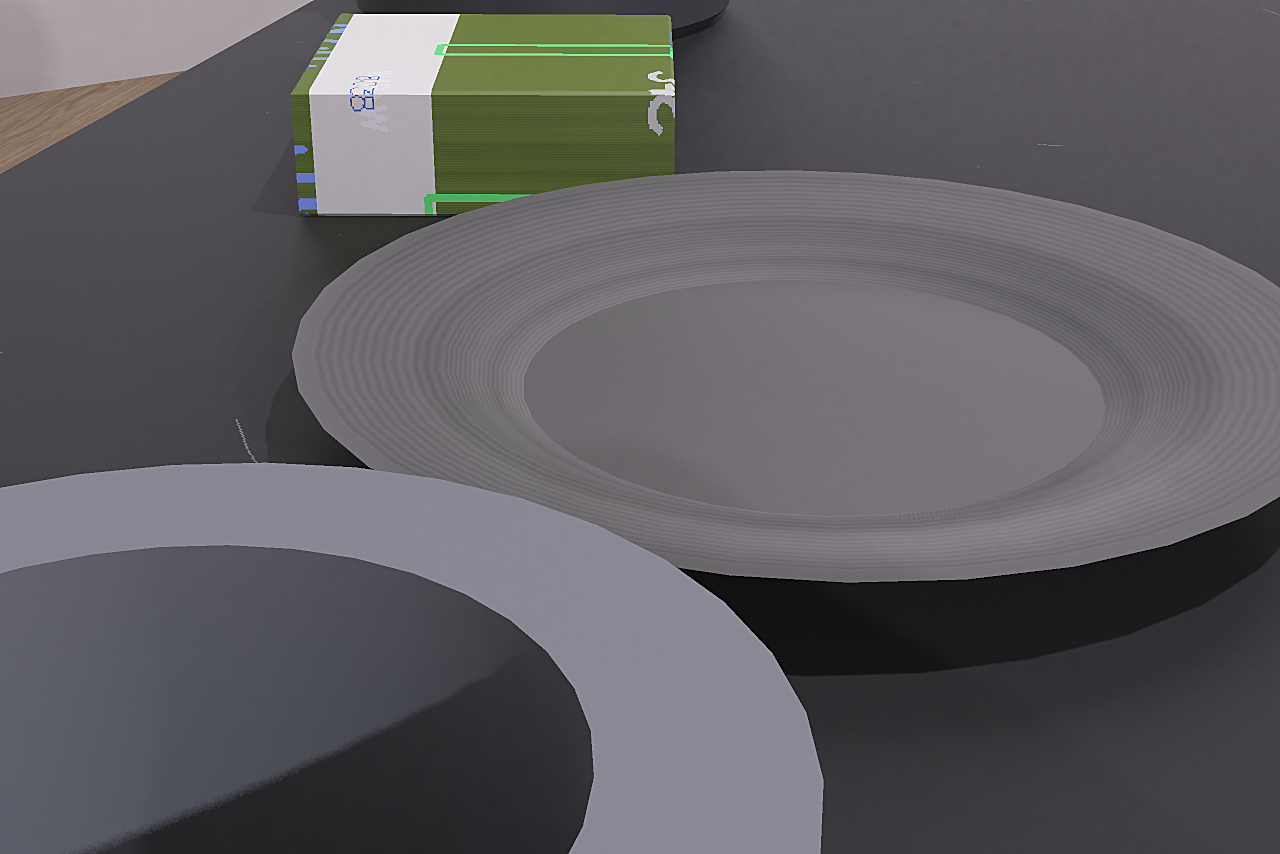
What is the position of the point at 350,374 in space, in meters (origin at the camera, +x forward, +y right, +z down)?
(0.317, -0.047, -0.009)

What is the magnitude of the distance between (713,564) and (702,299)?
0.406 feet

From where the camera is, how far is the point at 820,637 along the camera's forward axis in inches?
10.55

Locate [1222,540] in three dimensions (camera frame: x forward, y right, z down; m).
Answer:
(0.294, 0.089, 0.017)

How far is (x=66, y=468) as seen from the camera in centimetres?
31.5

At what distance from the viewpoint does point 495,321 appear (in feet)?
1.16

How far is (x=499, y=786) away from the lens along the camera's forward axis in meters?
0.19

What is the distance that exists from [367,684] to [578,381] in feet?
0.48

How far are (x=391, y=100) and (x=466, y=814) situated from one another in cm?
25.1

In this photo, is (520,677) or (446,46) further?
(446,46)

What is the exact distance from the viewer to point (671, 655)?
173 mm

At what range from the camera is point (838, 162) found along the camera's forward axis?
1.532 ft

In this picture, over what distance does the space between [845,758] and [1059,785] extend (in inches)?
1.04

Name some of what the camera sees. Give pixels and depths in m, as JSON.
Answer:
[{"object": "plate", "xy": [814, 372], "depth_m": 0.341}]

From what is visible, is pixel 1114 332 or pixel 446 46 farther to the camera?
pixel 446 46

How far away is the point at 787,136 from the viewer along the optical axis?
48.7cm

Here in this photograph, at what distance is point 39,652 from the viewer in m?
0.19

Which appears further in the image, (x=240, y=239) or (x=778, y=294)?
(x=240, y=239)
